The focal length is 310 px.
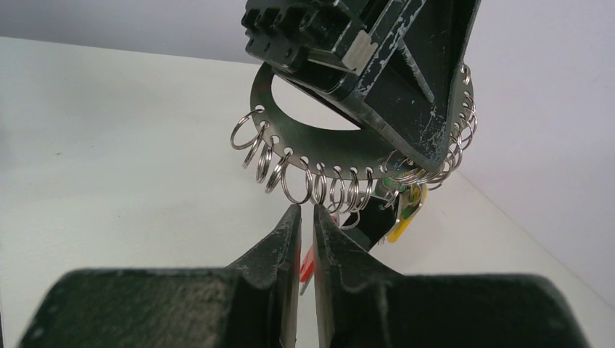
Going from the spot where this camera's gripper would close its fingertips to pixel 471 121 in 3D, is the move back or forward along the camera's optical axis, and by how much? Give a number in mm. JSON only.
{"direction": "forward", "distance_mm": 24}

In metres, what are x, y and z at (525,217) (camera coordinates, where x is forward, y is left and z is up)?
(0.575, -0.400, -0.081)

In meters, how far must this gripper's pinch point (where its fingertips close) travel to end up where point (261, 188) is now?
0.242

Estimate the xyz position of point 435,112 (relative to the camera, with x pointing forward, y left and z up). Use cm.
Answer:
(12.6, -5.1, 2.5)

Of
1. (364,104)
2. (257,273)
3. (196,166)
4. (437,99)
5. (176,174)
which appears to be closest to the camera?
(257,273)

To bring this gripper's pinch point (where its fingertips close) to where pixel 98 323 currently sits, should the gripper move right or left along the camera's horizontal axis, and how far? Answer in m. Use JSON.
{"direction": "left", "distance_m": 0.019}

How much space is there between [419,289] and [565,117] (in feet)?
2.105

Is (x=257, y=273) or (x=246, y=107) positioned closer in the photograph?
(x=257, y=273)

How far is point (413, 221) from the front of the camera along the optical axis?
0.463m

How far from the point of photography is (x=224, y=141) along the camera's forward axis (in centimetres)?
42.2

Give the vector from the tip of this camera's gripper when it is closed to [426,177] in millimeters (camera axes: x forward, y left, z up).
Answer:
(5, -59, 15)

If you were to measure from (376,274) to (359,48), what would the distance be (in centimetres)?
5.8

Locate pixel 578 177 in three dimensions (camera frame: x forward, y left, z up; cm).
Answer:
(51.1, -44.4, -0.5)

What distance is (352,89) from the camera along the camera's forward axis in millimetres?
89

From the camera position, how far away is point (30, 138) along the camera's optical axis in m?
0.304

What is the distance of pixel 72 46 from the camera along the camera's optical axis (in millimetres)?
438

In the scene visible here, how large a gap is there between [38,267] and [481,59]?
0.703 m

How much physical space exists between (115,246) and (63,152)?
124mm

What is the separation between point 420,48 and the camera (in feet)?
0.347

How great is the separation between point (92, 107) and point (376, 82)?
39.2 centimetres

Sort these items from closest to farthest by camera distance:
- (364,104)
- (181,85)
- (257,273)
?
(257,273) → (364,104) → (181,85)

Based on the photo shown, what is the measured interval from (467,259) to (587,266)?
252mm

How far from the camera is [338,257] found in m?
0.084

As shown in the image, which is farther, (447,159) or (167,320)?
(447,159)

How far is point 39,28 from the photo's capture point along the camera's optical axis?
0.449m

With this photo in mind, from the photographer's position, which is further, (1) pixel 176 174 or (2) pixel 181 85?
(2) pixel 181 85

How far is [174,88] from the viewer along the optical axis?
1.523ft
